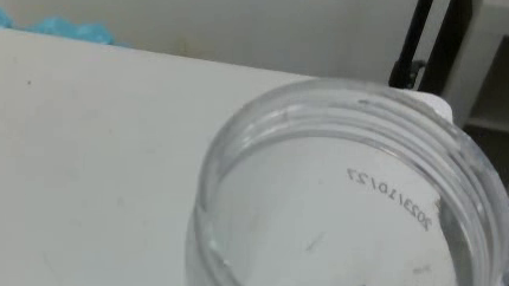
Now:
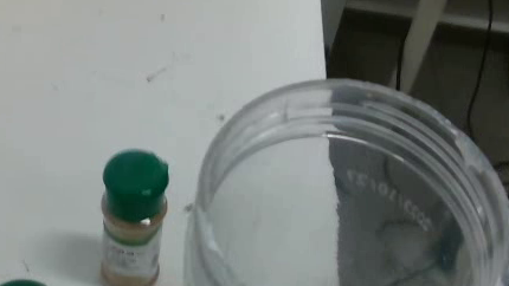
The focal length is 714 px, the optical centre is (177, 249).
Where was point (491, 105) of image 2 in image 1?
out of view
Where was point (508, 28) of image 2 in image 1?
out of view
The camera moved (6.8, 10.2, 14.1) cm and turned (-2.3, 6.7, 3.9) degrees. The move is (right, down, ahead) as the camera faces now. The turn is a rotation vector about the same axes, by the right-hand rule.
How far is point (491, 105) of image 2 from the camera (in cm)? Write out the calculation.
In image 1: out of view, so can't triangulate
Estimated depth ≈ 142.2 cm
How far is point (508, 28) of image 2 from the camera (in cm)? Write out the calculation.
In image 1: out of view, so can't triangulate
Estimated depth ≈ 124.4 cm
